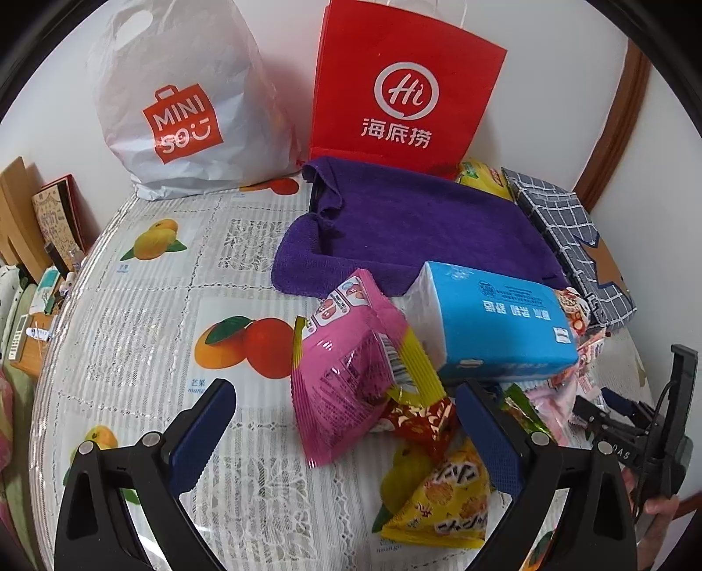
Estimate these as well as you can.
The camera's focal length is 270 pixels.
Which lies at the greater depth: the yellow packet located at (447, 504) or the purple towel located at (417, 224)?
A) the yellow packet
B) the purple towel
B
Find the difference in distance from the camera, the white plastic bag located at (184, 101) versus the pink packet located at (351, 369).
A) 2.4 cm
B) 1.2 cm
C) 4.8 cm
C
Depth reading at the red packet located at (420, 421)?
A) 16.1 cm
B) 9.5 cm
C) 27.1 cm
A
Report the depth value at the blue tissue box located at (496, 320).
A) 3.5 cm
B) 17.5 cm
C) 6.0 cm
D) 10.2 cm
B
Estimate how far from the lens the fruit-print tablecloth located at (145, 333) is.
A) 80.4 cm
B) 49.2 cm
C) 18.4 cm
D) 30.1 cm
C
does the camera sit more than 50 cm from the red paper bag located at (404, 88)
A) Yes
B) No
B
